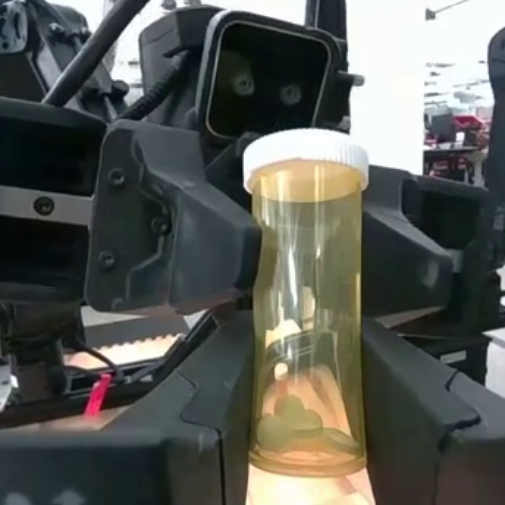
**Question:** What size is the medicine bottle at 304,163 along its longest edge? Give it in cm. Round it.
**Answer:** About 6 centimeters.

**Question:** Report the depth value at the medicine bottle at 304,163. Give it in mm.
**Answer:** About 90 millimeters.

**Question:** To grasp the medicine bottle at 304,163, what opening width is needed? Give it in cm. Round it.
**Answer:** About 2 centimeters.

